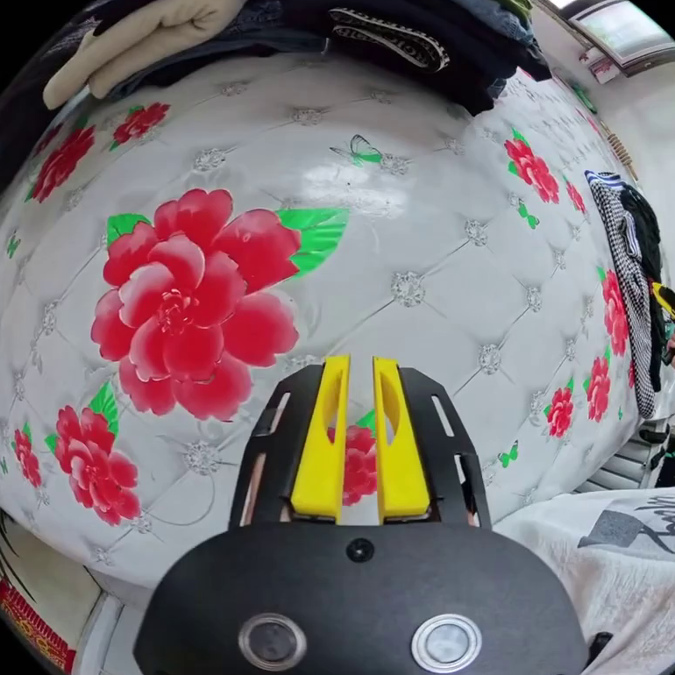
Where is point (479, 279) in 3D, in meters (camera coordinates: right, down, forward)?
(0.183, -0.080, 0.285)

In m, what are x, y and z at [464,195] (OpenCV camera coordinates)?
(0.176, -0.211, 0.295)

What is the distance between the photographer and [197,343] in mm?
225

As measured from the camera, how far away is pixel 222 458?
8.71 inches

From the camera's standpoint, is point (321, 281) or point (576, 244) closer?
point (321, 281)

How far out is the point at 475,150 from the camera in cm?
31.3

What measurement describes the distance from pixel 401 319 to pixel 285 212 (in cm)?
17.1

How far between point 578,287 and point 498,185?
0.269 m

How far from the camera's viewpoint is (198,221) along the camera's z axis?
23.2cm

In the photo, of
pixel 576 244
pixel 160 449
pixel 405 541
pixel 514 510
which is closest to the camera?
pixel 405 541

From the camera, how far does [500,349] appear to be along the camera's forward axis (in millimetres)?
285

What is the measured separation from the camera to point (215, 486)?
21.7 cm

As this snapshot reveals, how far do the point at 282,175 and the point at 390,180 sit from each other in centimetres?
13.2

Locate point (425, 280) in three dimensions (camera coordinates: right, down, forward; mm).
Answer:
(100, -68, 270)

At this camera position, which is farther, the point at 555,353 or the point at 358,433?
the point at 555,353

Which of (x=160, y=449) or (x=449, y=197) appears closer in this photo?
(x=160, y=449)

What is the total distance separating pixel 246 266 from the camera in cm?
23.7

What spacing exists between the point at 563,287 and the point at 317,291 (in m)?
0.442

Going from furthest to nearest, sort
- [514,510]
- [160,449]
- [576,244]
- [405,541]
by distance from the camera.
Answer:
1. [576,244]
2. [514,510]
3. [160,449]
4. [405,541]

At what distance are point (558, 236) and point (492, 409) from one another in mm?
387

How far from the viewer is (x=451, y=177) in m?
0.294

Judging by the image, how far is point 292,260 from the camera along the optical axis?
24.5cm

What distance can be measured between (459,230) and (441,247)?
0.150 ft
